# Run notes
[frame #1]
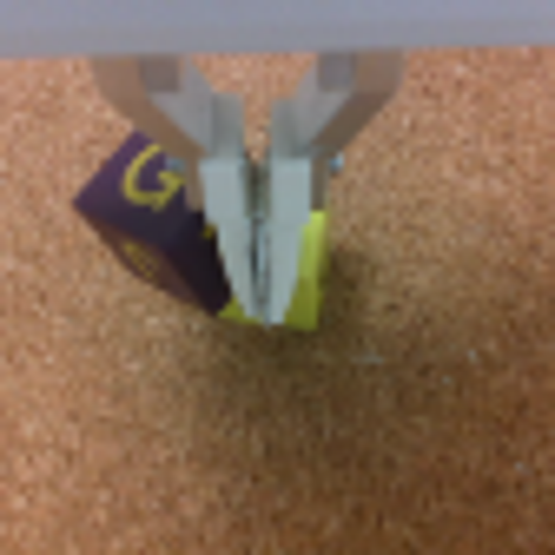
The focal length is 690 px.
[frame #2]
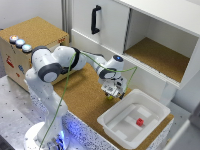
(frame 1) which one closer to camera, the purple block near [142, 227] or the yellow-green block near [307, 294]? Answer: the purple block
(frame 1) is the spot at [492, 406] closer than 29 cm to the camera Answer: yes
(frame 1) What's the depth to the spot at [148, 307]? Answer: 23.3 cm
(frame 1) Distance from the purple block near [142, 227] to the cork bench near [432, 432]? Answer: 10.3 cm
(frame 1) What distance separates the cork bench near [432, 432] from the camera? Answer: 20.5 cm
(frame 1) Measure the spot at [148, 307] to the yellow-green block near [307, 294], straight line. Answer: 5.8 cm
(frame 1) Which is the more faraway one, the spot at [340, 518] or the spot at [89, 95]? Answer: the spot at [89, 95]
